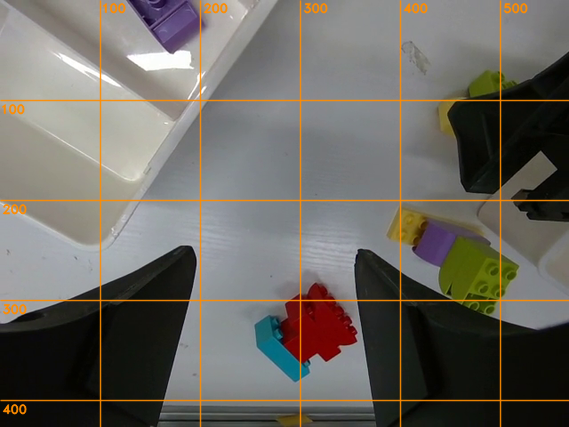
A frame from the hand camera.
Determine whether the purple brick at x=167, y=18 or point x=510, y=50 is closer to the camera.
the purple brick at x=167, y=18
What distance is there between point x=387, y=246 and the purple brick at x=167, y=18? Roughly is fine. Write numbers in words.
ten inches
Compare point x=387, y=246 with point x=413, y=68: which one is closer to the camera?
point x=413, y=68
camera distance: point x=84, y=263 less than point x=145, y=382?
no
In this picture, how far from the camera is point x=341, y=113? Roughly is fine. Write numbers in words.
eleven inches
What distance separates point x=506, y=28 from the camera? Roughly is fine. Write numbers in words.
eleven inches
